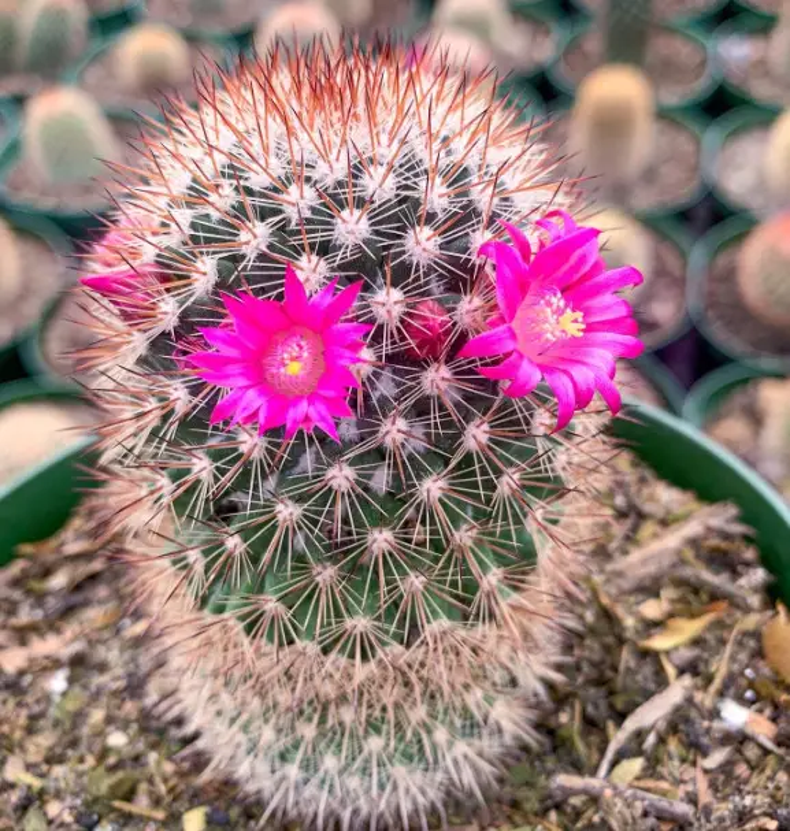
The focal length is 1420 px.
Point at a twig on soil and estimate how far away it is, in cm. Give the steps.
Position in the image: (670, 546)
Opposite edges: (609, 585), (735, 507)
Apparent size = √((735 − 609)² + (585 − 507)²) = 148 px
True size ≈ 1.9 cm
Depth = focal length × true size / apparent size = 1420 × 1.9 / 148 = 18.2 cm
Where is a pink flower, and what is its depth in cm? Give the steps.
Position in the image: (557, 318)
Opposite edges: (546, 216), (568, 419)
Apparent size = √((568 − 546)² + (419 − 216)²) = 204 px
True size ≈ 1.9 cm
Depth = focal length × true size / apparent size = 1420 × 1.9 / 204 = 13.2 cm
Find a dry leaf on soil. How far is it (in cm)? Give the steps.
Position in the image: (682, 630)
Opposite edges: (642, 648), (727, 607)
Apparent size = √((727 − 642)² + (648 − 607)²) = 94 px
True size ≈ 1.2 cm
Depth = focal length × true size / apparent size = 1420 × 1.2 / 94 = 18.1 cm
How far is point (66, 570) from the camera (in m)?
0.189
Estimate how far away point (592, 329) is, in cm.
13.8
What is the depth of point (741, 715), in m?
0.168
